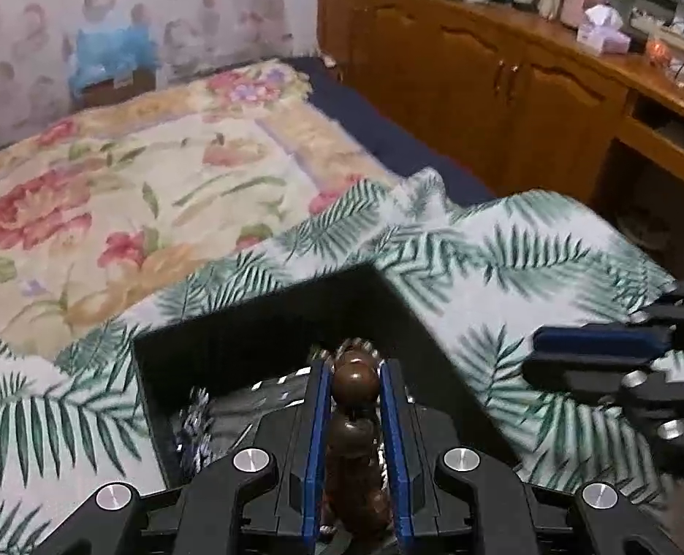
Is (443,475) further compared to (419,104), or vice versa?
(419,104)

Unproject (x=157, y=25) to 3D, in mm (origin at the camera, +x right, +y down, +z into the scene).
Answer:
(-781, -1041, 1552)

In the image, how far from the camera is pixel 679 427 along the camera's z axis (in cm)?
10.9

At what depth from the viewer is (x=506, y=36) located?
1160 millimetres

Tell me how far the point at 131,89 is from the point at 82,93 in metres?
0.211

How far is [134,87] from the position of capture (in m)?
1.458

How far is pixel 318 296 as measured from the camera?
8.83 inches

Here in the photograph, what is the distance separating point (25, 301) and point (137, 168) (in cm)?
41.0

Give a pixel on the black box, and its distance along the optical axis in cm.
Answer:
(253, 327), 21.6 cm

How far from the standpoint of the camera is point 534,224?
13.82 inches

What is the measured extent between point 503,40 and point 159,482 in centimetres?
141.1

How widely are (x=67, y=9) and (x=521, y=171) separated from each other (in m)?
1.815

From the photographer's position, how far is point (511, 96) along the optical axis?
124.0 centimetres

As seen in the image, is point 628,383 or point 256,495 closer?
point 256,495

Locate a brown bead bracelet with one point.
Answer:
(354, 426)

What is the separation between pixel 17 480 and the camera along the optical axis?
0.590 feet

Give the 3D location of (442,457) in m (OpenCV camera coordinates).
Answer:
(0.018, 0.033, 0.077)

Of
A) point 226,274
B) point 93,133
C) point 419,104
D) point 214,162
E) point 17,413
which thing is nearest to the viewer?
point 17,413

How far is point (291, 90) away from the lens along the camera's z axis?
3.882 ft
